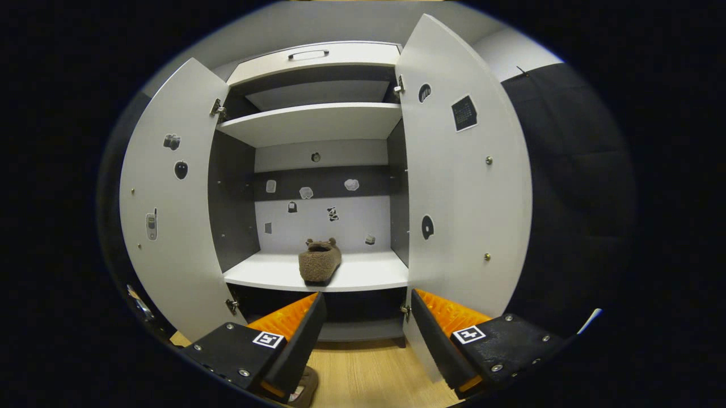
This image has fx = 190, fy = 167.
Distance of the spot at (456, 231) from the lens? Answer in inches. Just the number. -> 7.5
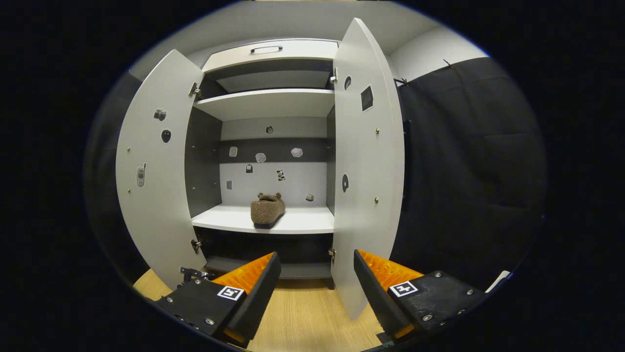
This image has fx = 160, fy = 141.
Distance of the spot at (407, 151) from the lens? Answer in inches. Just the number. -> 34.3
